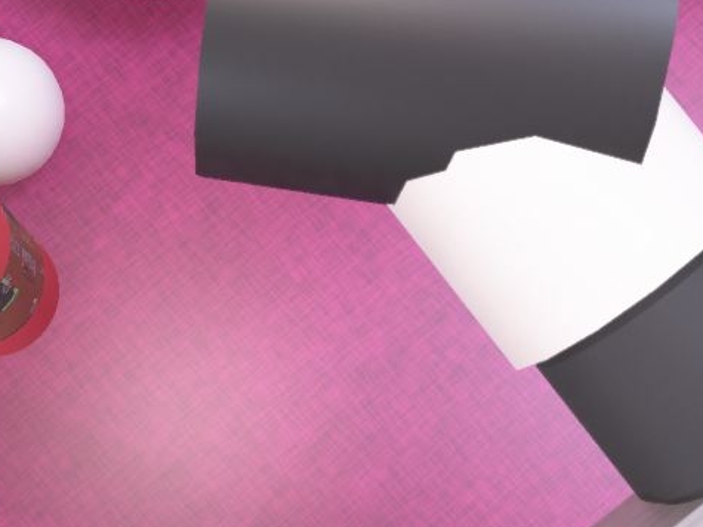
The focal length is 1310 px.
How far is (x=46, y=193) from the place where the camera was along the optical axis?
0.608 m

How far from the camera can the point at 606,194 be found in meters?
0.254

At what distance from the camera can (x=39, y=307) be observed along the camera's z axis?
0.563 m

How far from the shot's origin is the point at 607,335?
262mm

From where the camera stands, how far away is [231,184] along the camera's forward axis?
2.014 ft

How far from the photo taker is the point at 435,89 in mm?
248

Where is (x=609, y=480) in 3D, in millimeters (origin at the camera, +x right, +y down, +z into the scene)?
(116, 98, 600)

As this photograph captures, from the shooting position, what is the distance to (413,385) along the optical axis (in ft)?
1.976

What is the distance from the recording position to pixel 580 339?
267mm

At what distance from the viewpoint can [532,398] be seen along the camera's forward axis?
0.604m
